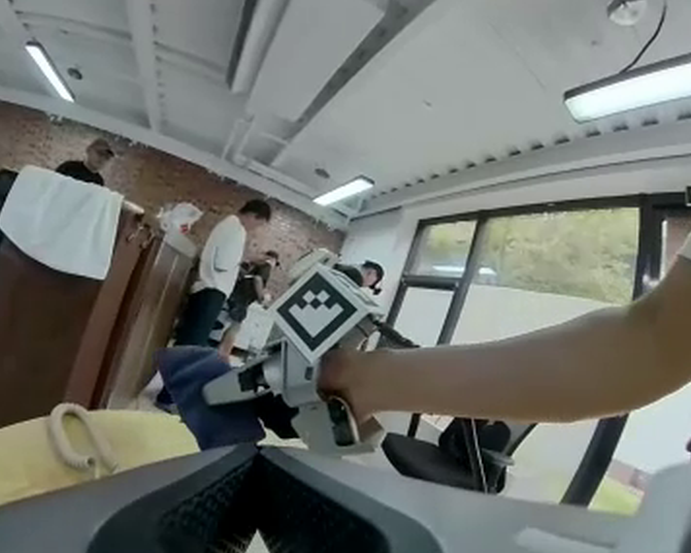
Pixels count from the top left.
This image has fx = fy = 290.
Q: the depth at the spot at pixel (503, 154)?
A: about 2.64 metres
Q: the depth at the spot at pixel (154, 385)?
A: about 1.62 metres
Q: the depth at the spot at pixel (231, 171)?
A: about 3.96 metres
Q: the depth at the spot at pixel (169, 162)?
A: about 3.51 metres
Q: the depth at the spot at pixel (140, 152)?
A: about 3.29 metres
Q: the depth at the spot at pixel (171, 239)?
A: about 0.99 metres
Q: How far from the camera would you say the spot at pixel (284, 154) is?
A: about 3.49 metres
